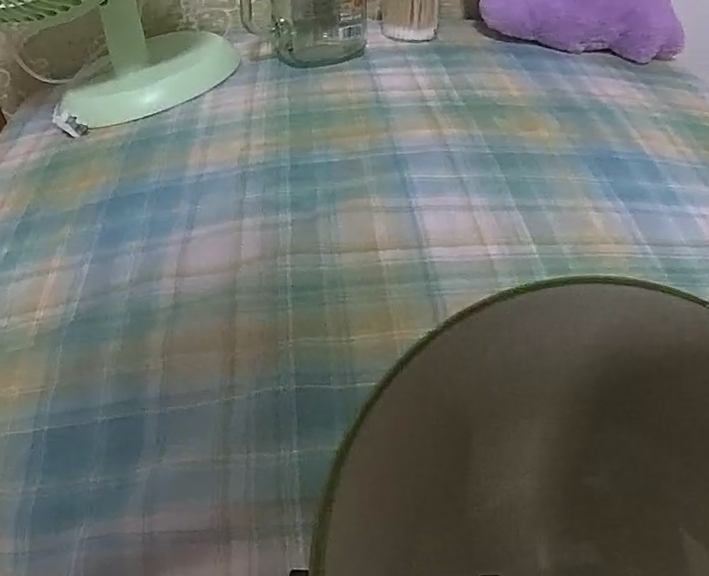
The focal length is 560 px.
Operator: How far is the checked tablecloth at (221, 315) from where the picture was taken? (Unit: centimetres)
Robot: 26.7
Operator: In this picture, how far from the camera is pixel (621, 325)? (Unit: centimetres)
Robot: 12.2
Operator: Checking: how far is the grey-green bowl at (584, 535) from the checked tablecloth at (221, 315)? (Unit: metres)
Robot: 0.193
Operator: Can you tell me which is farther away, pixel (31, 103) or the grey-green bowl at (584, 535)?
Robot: pixel (31, 103)
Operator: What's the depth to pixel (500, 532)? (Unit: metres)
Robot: 0.130
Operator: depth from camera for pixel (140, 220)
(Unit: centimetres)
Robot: 32.9
